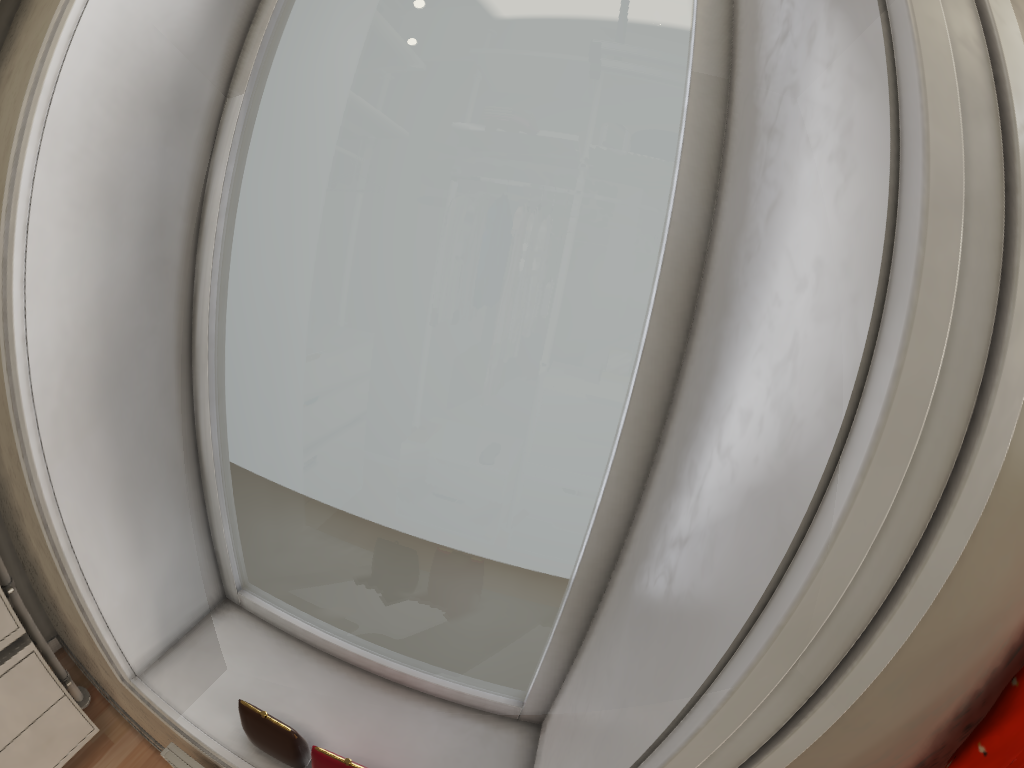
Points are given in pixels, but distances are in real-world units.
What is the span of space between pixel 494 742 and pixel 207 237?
3.029 feet

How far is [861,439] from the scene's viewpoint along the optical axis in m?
0.117

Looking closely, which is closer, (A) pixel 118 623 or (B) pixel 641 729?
(B) pixel 641 729

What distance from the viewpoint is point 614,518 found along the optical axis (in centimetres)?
46.0

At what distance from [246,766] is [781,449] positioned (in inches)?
30.71

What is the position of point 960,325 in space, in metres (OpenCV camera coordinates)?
(0.173, -0.023, 0.095)

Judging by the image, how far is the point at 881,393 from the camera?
10.9 centimetres

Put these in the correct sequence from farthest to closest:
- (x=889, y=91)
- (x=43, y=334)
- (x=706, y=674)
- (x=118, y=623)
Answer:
(x=118, y=623) > (x=43, y=334) > (x=706, y=674) > (x=889, y=91)

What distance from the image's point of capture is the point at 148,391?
1.501 ft

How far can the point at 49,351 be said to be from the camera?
279mm

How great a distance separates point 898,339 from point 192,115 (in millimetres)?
749

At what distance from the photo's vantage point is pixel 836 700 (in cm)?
13.1

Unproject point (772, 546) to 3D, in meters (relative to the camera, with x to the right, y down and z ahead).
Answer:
(0.118, 0.073, 0.155)

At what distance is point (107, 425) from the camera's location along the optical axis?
0.386 meters

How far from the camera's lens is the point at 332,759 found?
0.344 metres

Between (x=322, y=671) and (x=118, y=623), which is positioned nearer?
(x=118, y=623)

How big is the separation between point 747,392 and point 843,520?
0.124 metres

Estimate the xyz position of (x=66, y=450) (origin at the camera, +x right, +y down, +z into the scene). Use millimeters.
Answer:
(-571, 85, 317)

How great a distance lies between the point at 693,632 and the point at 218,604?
90.0 cm

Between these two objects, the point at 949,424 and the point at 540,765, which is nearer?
the point at 949,424

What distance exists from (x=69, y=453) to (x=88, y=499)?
0.253ft

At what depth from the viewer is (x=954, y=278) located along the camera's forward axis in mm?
89

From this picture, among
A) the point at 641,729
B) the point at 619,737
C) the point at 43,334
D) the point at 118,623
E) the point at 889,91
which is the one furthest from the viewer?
the point at 118,623
